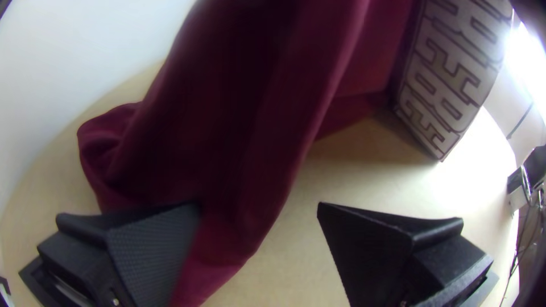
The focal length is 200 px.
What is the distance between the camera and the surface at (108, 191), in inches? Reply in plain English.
The surface at (108, 191) is at a depth of 5.7 in.

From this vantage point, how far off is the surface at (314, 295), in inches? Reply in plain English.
The camera sees the surface at (314, 295) at a depth of 4.5 in.

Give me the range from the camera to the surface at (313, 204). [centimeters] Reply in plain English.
The camera is separated from the surface at (313, 204) by 15.2 cm.

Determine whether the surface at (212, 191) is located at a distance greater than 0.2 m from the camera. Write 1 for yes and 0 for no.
0

